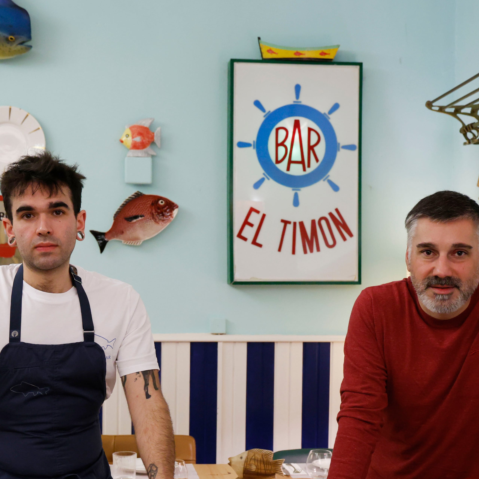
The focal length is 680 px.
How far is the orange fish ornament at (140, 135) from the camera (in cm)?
358.4
